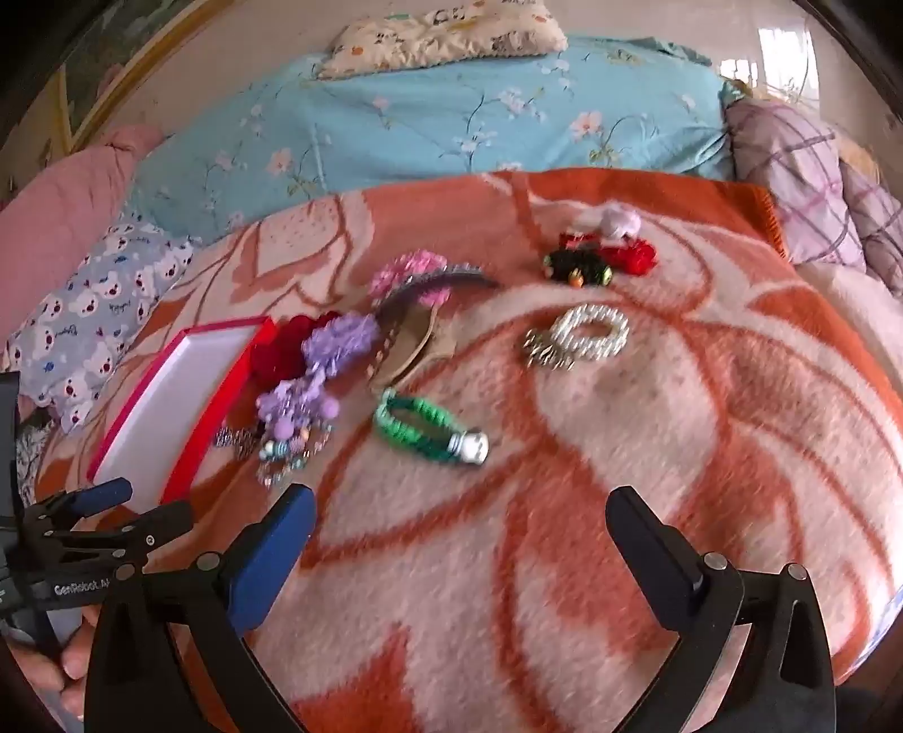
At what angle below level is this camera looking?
38 deg.
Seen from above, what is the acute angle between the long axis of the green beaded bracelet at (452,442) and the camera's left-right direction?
35 deg.
